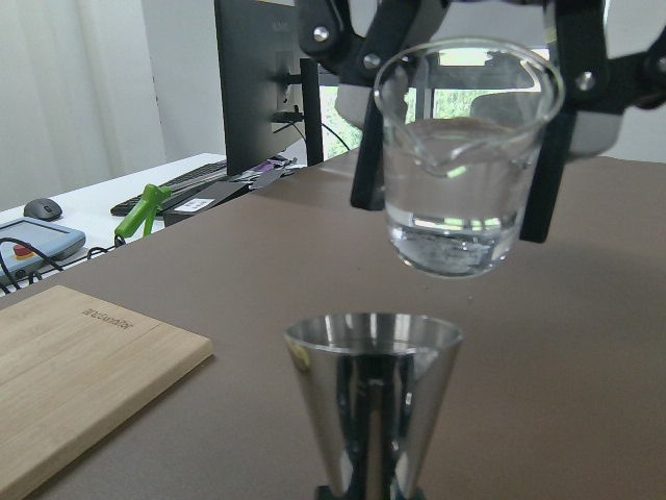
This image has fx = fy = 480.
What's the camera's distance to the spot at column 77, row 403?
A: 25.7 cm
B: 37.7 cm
B
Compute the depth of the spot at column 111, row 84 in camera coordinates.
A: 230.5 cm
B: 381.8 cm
A
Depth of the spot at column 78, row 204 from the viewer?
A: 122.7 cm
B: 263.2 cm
A
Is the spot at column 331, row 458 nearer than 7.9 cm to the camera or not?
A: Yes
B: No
B
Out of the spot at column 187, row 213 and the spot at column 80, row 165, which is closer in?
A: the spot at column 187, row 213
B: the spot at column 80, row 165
A
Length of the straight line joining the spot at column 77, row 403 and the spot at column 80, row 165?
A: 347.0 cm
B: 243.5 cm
B
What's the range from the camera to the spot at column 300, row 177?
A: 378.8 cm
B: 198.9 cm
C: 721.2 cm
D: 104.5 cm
D
